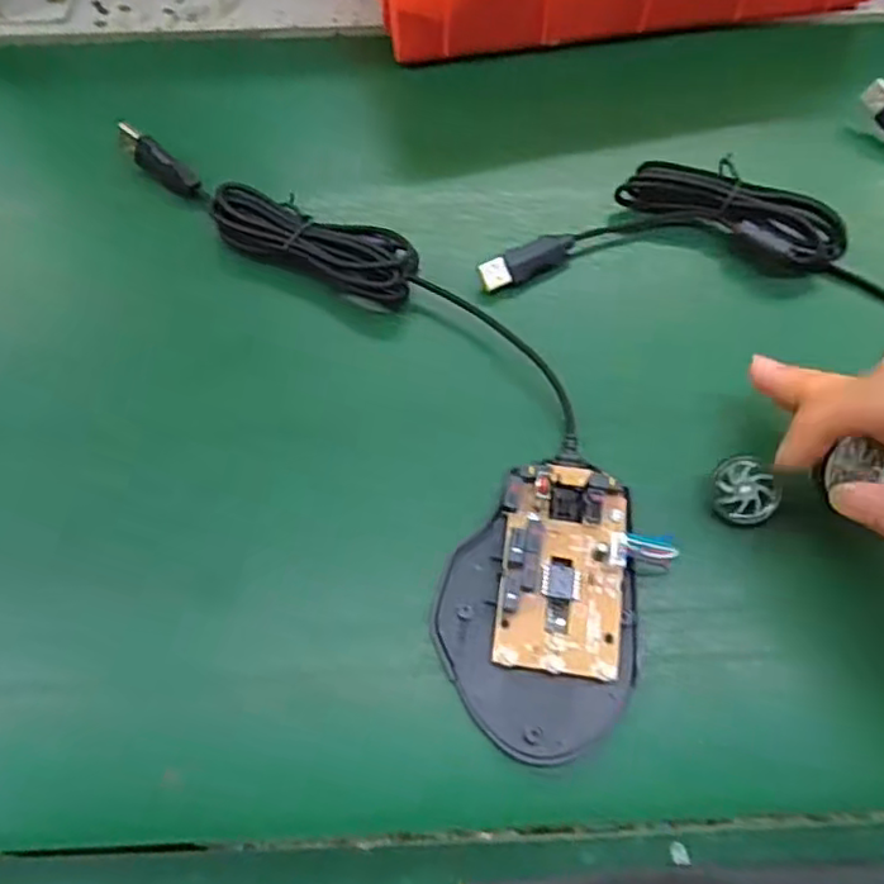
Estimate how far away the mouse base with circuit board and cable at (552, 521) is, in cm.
32.0
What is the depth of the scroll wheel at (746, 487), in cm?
29.4
